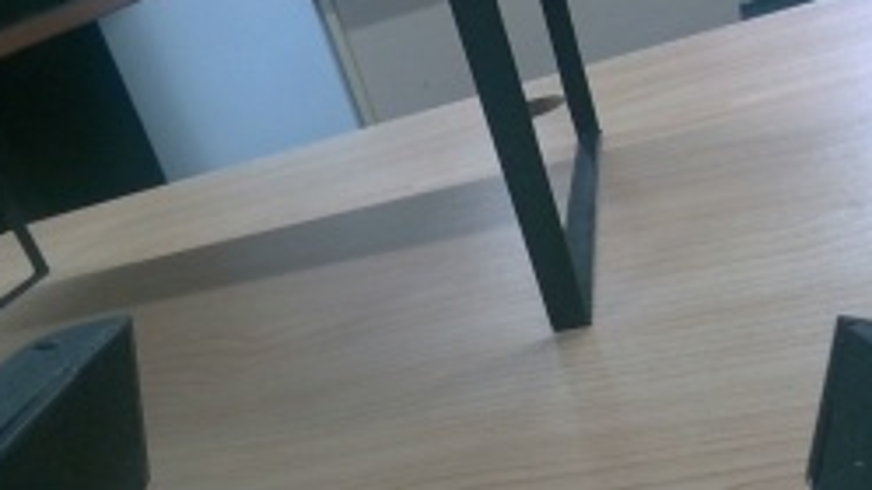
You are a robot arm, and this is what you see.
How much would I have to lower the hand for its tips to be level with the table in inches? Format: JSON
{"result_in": 2.8}
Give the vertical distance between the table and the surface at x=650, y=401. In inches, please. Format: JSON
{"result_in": 0.0}
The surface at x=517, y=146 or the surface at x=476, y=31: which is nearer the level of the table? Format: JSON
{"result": "surface at x=517, y=146"}
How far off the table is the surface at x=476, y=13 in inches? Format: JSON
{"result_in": 4.1}
